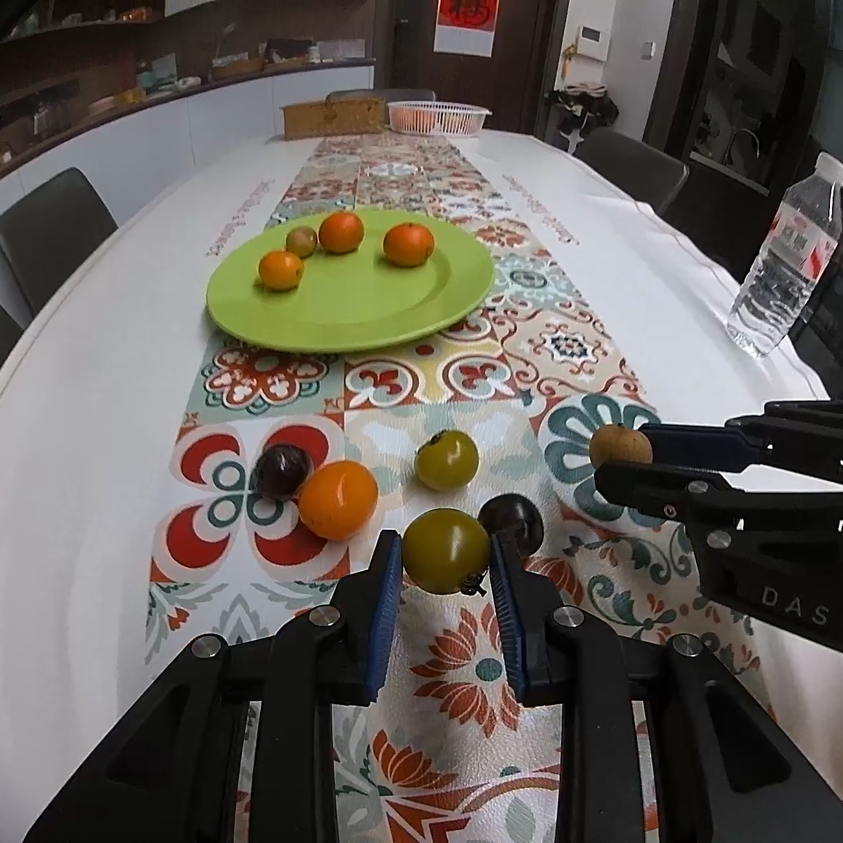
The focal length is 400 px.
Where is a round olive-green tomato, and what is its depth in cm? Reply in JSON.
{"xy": [444, 543], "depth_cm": 11.2}
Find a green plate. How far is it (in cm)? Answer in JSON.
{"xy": [351, 303], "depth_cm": 26.2}
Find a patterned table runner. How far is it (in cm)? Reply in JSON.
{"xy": [444, 759], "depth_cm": 11.3}
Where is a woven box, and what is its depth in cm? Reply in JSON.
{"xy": [321, 118], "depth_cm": 69.7}
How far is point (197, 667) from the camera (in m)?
0.06
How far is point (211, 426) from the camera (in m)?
0.20
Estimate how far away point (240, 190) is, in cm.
45.6
